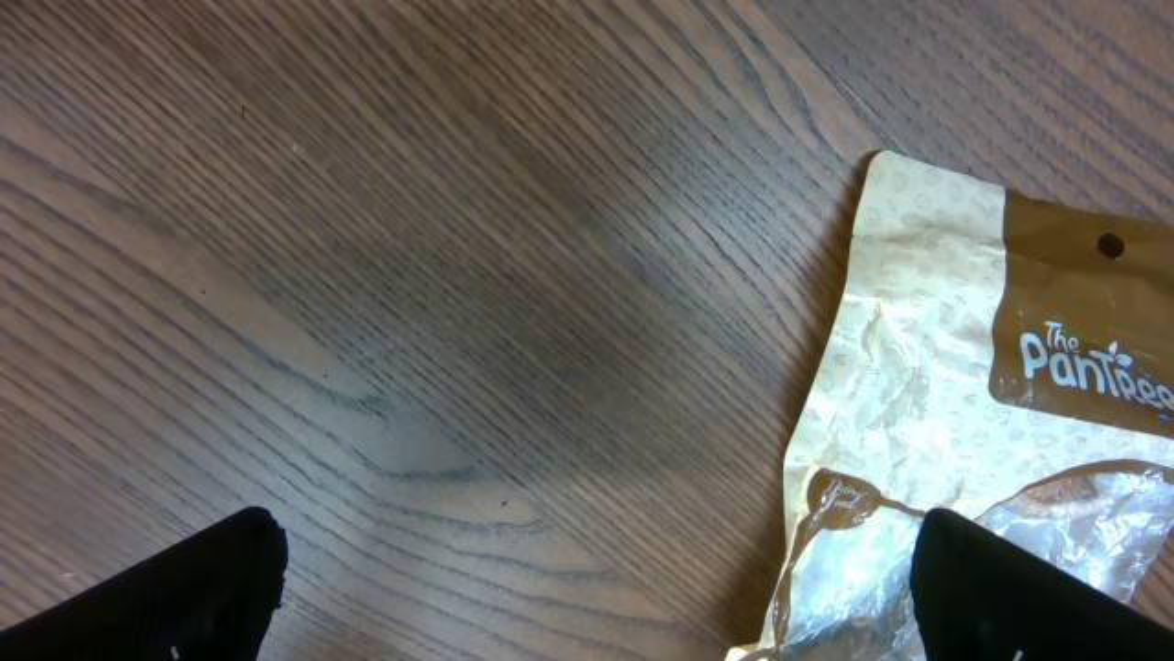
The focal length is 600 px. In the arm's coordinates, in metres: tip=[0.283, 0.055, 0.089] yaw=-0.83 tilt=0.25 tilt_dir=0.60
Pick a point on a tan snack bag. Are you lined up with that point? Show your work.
Tan snack bag: at (987, 412)
Where the gripper would land: (577, 370)
Error right in the picture ≈ 0.138 m
Error up in the picture ≈ -0.014 m
Picture right, in the arm's axes = (cos(yaw), sin(yaw)) = (cos(-0.83), sin(-0.83)) = (0.675, -0.738)
Picture up, in the arm's axes = (-sin(yaw), cos(yaw)) = (0.738, 0.675)
Move = error right × picture right + error up × picture up = 0.138 × (0.675, -0.738) + (-0.014) × (0.738, 0.675) = (0.083, -0.111) m
New position = tip + move = (0.283, 0.055) + (0.083, -0.111) = (0.366, -0.056) m
Distance to move = √(0.083² + (-0.111)²) = 0.139 m
Lined up (within 0.02 m)? 0.139 ≥ 0.02, so no
